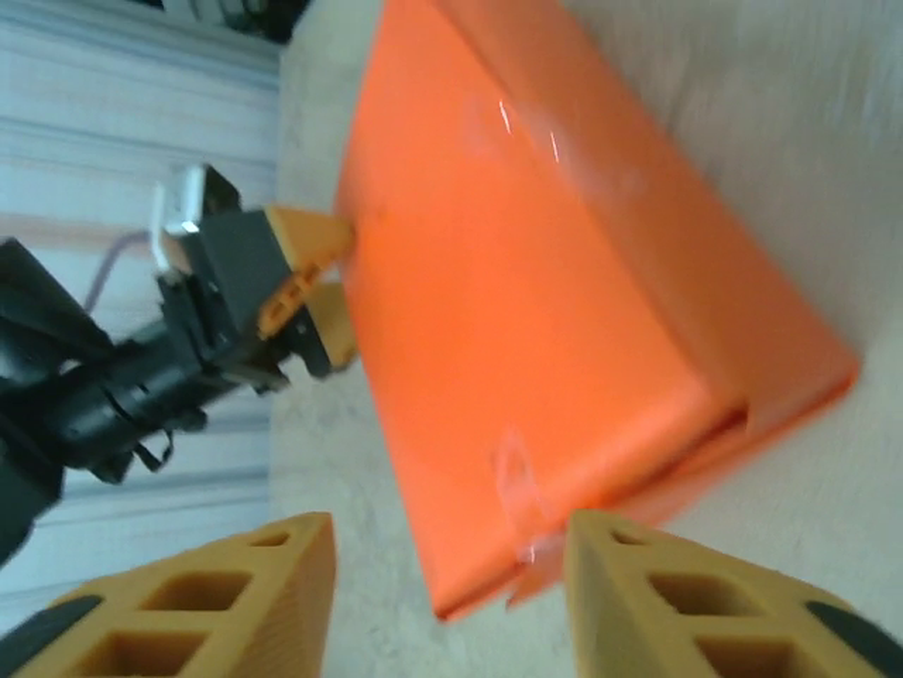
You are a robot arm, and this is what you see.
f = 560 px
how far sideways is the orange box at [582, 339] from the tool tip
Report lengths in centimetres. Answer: right 3.2
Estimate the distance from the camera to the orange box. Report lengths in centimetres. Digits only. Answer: 14.0
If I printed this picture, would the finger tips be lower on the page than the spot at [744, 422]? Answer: yes
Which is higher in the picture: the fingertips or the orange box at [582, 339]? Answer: the orange box at [582, 339]
